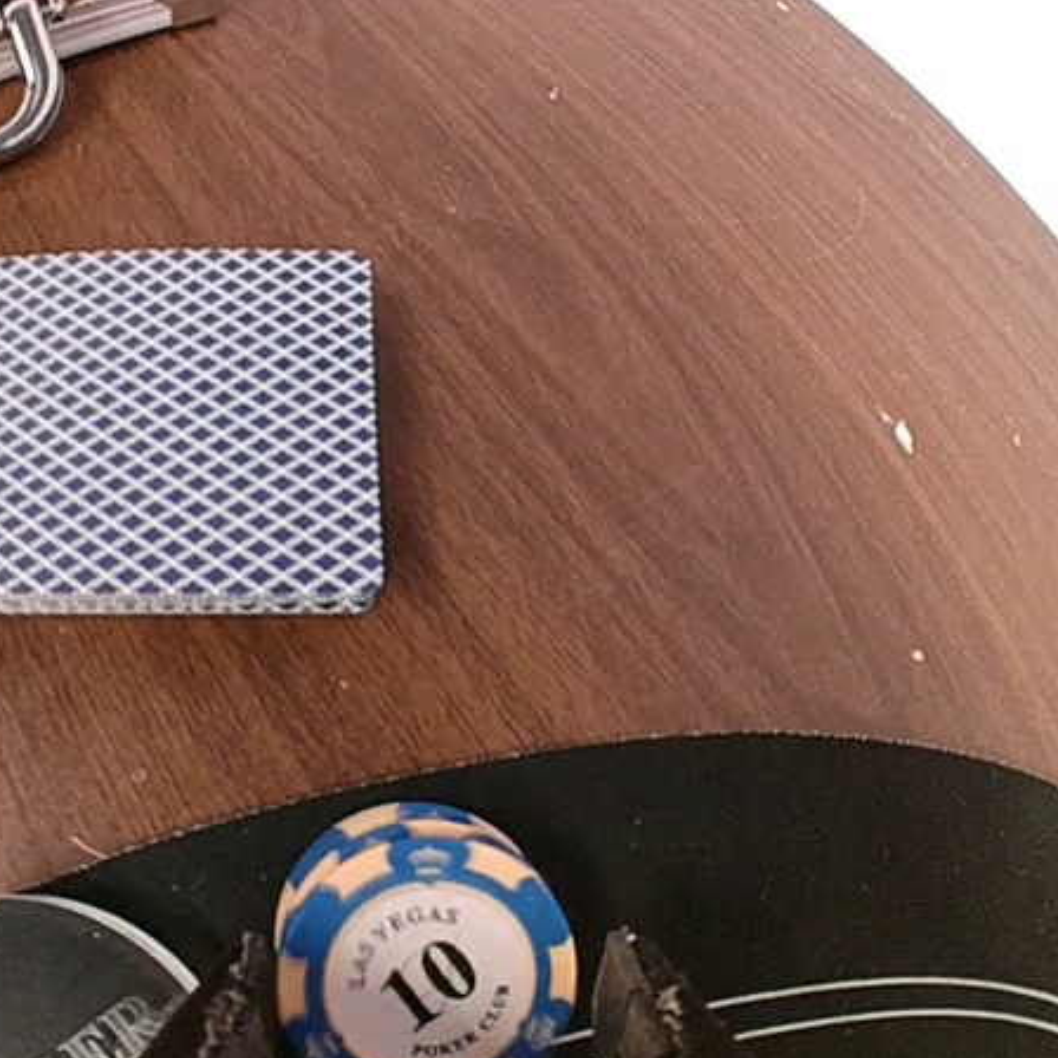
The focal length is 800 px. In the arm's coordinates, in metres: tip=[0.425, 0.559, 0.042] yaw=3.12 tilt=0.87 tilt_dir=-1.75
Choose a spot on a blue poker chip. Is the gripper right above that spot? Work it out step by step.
Blue poker chip: at (426, 967)
Going straight down, the gripper lands at: (439, 982)
Error right in the image ≈ -0.002 m
Error up in the image ≈ 0.002 m
Image right, in the arm's axes = (cos(yaw), sin(yaw)) = (cos(3.12), sin(3.12)) = (-1.000, 0.022)
Image up, in the arm's axes = (-sin(yaw), cos(yaw)) = (-0.022, -1.000)
Move = error right × image right + error up × image up = -0.002 × (-1.000, 0.022) + 0.002 × (-0.022, -1.000) = (0.002, -0.002) m
Target = tip + move = (0.425, 0.559) + (0.002, -0.002) = (0.427, 0.557) m
Distance to move = √(0.002² + (-0.002)²) = 0.003 m
Lined up (within 0.02 m)? 0.003 < 0.02, so yes
